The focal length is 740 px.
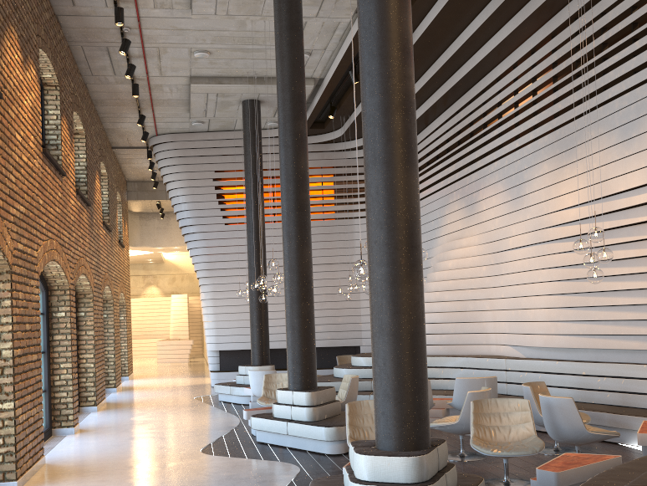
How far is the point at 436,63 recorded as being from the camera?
1241cm

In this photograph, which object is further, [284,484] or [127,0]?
[127,0]

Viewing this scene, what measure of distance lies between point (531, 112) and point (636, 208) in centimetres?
267

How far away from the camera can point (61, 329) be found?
10.9 meters

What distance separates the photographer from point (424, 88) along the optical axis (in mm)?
13329

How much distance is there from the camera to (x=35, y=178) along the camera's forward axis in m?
8.76

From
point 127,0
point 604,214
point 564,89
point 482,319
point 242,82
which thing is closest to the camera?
point 604,214

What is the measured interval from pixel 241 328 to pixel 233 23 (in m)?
8.30

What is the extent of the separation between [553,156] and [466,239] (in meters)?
3.12

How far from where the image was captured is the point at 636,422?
27.2 feet

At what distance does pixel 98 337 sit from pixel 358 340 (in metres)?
6.13

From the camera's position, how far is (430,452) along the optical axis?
477cm

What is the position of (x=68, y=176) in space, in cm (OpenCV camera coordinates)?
(-395, -103, 1140)

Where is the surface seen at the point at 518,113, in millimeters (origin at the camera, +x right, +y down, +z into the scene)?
(2877, -1900, 11151)

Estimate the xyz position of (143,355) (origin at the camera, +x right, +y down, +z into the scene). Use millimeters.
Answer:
(-8564, 5362, 34488)

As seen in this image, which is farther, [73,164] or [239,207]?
[239,207]

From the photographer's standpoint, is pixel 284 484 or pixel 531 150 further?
pixel 531 150

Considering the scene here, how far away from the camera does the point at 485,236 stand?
1202 cm

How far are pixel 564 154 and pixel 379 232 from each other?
542 cm

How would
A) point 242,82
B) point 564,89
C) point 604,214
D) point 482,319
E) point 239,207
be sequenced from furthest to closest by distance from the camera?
point 239,207, point 242,82, point 482,319, point 564,89, point 604,214

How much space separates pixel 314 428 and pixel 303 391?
566 mm

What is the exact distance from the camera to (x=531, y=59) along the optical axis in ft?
35.1

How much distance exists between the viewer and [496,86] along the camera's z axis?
1190 centimetres
